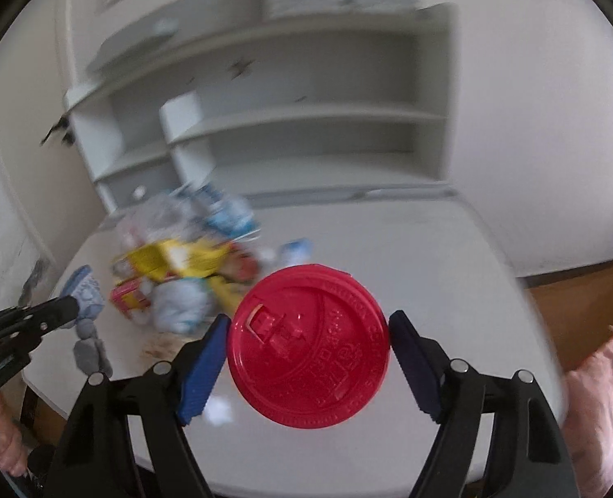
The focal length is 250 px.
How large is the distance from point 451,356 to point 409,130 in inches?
18.90

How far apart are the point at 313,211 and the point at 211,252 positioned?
173 mm

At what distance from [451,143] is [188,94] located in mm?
520

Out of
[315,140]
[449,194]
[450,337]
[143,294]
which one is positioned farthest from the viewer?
[315,140]

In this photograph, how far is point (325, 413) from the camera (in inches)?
3.59

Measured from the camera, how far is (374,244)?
1.010ft

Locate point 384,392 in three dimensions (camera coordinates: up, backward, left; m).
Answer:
(-0.118, -0.177, -0.064)

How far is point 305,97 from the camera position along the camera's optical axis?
0.450 metres

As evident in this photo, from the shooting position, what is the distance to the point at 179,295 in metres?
0.214

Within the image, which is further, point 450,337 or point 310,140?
point 310,140

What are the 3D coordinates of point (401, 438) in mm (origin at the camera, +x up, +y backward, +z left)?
(-147, -144, -73)

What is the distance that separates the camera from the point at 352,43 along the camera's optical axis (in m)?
0.366

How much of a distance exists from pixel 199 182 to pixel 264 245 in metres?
0.273

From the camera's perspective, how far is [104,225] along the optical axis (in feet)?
1.460

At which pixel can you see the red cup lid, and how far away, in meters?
[308, 345], 0.103 meters

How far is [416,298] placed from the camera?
0.790 ft

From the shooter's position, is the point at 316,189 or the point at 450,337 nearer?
the point at 450,337

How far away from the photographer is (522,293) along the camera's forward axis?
216 millimetres
